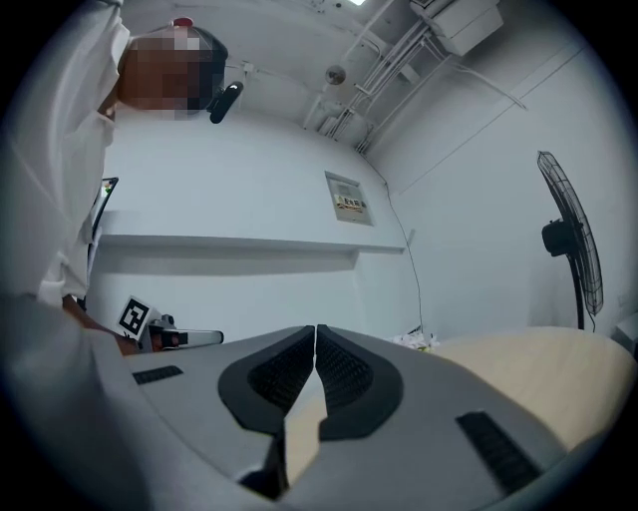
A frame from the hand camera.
Query: Depth estimate for the spot at [214, 314], please.
Result: about 669 mm
Query: Which sits closer to the camera, the spot at [369, 160] or the spot at [242, 229], in this frame?
Result: the spot at [242, 229]
Query: Find the distance between the spot at [434, 248] and the camera.
Result: about 1339 mm
Query: I'd like to know how much farther the spot at [272, 268] is than the spot at [233, 216] from where the camera is.
Result: about 159 mm
Query: Would the spot at [335, 179] be more than 1000 mm from the camera in this shot?
Result: yes
Query: how far between the spot at [369, 160] and the spot at [434, 248]
Result: about 1631 mm
Query: Say how far the spot at [214, 314] is from the spot at [272, 268].
Result: about 424 mm
Query: If you measured straight from the spot at [242, 229] to the spot at [335, 179] with a ruler, what would you get?
Result: about 1103 mm
